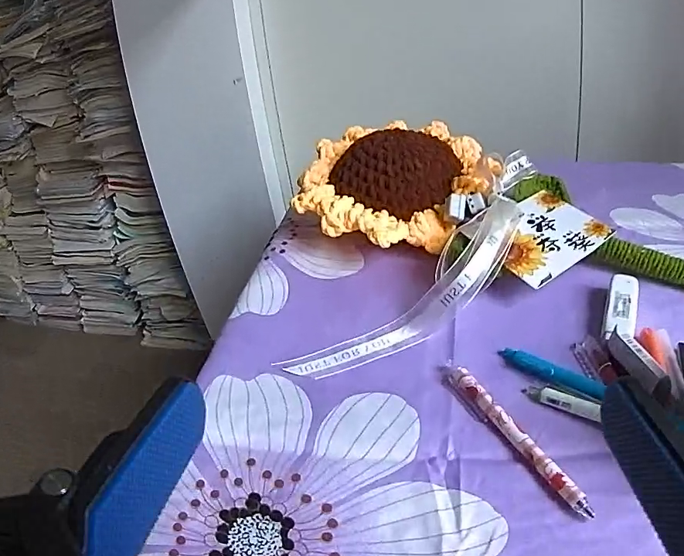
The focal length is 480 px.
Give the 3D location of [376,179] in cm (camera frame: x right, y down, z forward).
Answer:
(3.0, -9.0, 42.8)

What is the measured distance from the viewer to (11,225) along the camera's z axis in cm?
111.1

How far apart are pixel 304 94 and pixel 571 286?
1.870 ft

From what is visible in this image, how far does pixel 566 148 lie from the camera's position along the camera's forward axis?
2.401 feet

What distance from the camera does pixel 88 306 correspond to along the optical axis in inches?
47.68

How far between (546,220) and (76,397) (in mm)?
1200

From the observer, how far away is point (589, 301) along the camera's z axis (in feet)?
1.111

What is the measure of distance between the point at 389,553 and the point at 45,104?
1.096m

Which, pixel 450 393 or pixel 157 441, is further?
pixel 450 393

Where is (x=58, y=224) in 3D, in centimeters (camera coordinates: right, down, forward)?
(-73.7, -12.1, 106.1)

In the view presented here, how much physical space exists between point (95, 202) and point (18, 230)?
1.201 feet

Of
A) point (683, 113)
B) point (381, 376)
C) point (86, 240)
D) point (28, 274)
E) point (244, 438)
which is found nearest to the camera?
point (244, 438)

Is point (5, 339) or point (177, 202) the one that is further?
point (5, 339)

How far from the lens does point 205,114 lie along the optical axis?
0.739 meters

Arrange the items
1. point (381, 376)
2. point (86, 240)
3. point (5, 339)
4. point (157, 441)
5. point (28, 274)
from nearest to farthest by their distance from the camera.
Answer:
point (157, 441) < point (381, 376) < point (86, 240) < point (28, 274) < point (5, 339)

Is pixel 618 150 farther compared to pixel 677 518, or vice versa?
pixel 618 150

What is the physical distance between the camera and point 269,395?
1.036ft

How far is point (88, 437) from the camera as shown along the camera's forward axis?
99.4 cm

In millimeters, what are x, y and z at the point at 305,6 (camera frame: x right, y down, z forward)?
(-70, -426, 665)

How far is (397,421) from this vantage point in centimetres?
28.2

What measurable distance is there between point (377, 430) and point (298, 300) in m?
0.155

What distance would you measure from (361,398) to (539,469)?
12.1cm

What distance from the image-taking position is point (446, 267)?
0.363m
